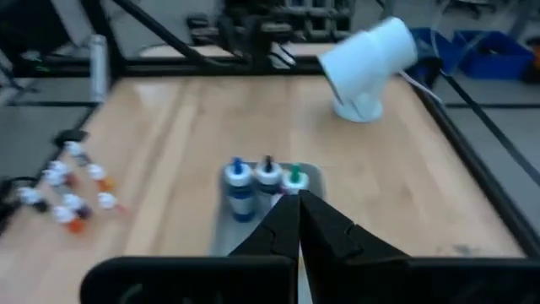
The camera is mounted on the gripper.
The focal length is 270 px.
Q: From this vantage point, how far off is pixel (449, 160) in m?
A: Depth: 0.481 m.
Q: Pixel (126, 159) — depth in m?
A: Around 0.494 m.
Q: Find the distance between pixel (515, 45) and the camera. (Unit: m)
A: It's 2.166 m away.
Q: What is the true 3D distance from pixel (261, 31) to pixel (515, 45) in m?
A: About 2.684 m, straight-line.
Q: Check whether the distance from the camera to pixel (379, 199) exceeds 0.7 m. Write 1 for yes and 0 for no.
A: 0
